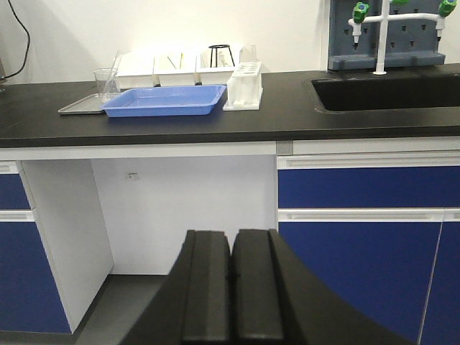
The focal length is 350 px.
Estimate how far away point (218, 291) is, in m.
0.083
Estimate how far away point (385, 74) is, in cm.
125.6
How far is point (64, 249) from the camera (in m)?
1.132
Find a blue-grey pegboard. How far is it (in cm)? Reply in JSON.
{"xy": [412, 39], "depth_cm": 133.1}
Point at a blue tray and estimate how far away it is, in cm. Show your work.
Position in the image: (182, 106)
Edges: (104, 103), (218, 99)
Span in the image = sqrt((218 - 104)^2 + (103 - 99)^2) = 114 px
Actual span: about 32.4 cm
Depth = focal length * actual span / span in the image = 350 * 32.4 / 114 = 99.5 cm
